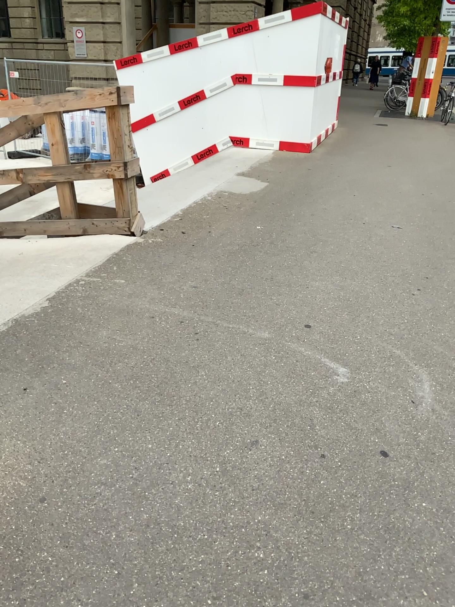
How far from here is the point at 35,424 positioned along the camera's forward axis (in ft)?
6.58

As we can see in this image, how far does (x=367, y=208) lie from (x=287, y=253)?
156cm

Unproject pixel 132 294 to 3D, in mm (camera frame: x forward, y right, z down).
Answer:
(3113, -594, -48)

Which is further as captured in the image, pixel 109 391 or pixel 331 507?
pixel 109 391

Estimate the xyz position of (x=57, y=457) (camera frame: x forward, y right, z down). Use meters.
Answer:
(1.85, -0.63, 0.58)

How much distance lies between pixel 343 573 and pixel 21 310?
7.16 feet

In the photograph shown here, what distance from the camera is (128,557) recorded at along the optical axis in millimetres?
1501

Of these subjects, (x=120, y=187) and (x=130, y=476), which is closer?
(x=130, y=476)

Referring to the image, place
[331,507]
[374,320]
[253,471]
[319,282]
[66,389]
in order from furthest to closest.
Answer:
1. [319,282]
2. [374,320]
3. [66,389]
4. [253,471]
5. [331,507]

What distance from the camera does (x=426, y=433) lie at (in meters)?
2.06

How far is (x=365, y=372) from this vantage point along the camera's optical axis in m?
2.44

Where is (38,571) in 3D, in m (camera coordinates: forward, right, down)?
(1.45, -0.55, 0.78)

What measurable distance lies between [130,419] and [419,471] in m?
1.14

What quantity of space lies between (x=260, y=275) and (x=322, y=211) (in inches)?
66.7

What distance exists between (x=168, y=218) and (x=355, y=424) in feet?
9.54

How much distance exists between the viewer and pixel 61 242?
399 cm

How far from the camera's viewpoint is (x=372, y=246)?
4.07 meters

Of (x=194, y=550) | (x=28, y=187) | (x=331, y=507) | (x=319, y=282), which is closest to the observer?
(x=194, y=550)

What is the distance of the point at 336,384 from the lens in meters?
2.35

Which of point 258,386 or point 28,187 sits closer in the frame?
point 258,386

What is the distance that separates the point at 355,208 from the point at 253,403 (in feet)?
10.8

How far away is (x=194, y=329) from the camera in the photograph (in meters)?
2.75

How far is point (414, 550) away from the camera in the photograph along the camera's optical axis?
5.15 ft
